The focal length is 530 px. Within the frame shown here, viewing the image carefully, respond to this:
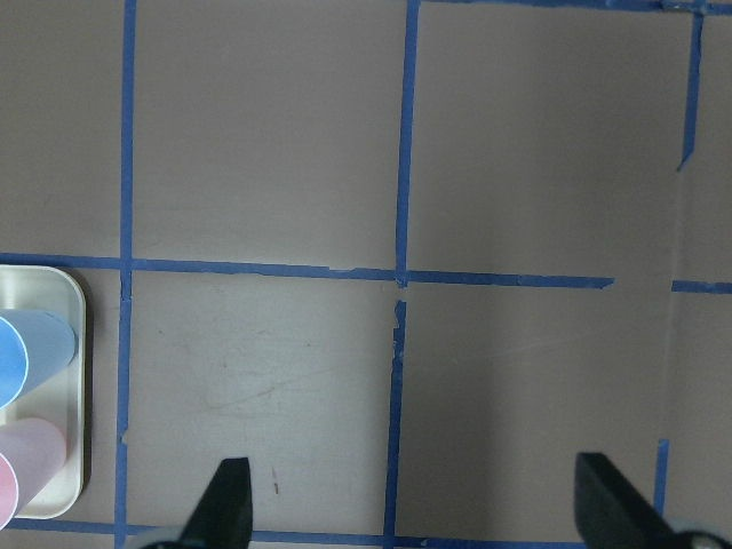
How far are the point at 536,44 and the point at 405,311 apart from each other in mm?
256

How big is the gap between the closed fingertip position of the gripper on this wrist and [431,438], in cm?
32.7

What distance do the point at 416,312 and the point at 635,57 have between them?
0.289 meters

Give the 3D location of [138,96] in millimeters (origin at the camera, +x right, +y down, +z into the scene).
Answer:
(-198, -155, 456)

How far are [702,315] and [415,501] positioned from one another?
30.4 centimetres

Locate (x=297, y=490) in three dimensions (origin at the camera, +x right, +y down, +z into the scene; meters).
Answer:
(-0.064, 0.191, 0.475)

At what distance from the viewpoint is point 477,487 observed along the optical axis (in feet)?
1.560

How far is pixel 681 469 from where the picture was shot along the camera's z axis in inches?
18.70

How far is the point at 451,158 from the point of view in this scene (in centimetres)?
46.0

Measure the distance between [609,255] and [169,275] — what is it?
0.385 meters

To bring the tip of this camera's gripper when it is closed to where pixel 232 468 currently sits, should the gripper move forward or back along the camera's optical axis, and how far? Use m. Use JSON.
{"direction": "back", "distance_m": 0.022}

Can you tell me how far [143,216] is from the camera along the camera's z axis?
0.462m

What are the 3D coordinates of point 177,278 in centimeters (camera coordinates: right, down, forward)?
(-16.8, 0.2, 46.5)

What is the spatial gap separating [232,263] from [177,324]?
0.238 feet

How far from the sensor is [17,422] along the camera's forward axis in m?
0.447

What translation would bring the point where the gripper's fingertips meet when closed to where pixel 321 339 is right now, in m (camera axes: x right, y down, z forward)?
(-0.054, -0.002, 0.308)

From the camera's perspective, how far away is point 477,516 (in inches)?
18.77

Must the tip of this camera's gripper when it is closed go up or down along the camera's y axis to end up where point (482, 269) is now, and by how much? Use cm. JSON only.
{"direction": "up", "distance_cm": 6.4}

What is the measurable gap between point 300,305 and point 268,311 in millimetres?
29

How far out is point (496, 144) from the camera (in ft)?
1.506

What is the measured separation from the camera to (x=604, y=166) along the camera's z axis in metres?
0.460

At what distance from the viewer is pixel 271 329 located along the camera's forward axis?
46.7 cm
